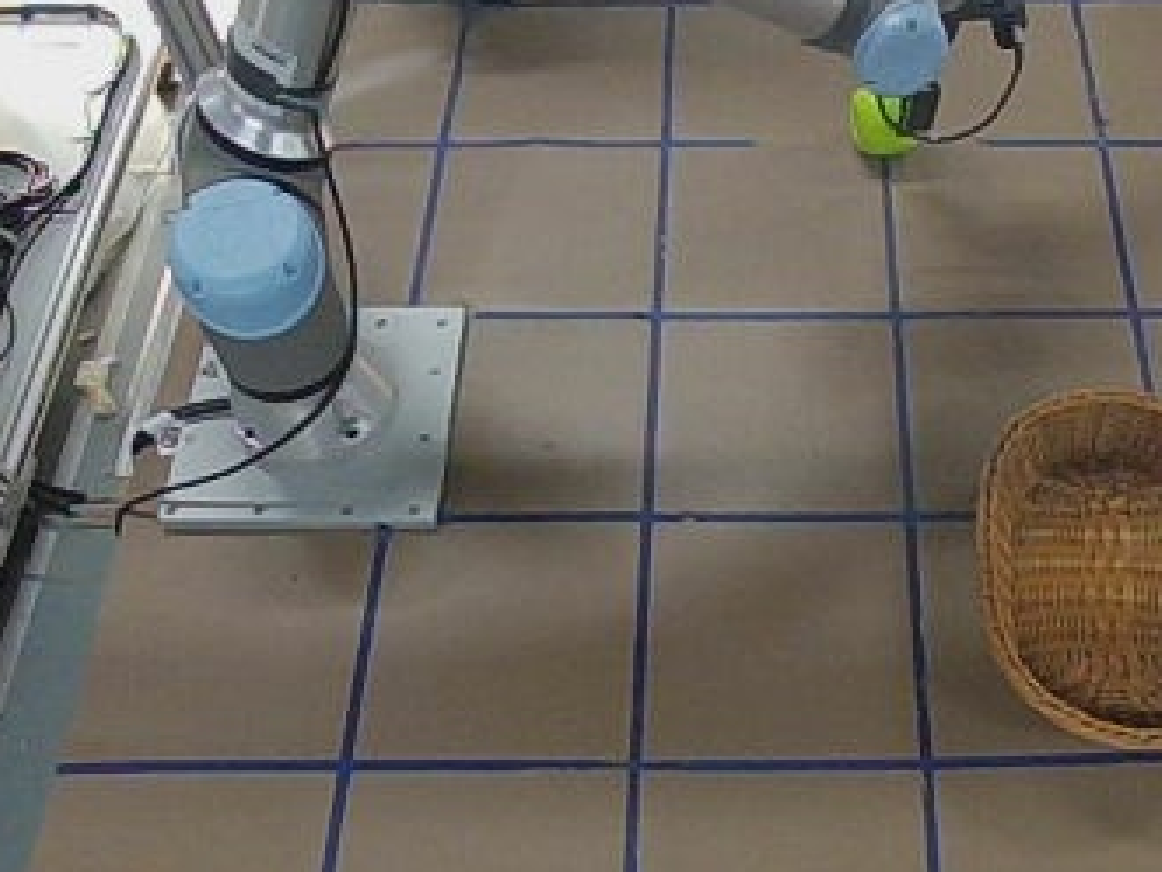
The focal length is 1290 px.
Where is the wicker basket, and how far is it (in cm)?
(1128, 565), 112.8 cm
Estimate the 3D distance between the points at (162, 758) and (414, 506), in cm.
30.0
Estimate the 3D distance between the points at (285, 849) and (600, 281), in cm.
63.2
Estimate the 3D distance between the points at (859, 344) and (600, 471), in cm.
29.0
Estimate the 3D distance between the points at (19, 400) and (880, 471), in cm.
157.7
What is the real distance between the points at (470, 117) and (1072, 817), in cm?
99.8
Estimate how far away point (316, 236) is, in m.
1.04
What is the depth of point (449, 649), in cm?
111.6
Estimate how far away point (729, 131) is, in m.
1.43
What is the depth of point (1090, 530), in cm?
114.8
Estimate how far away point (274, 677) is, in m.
1.10
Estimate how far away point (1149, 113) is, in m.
1.44
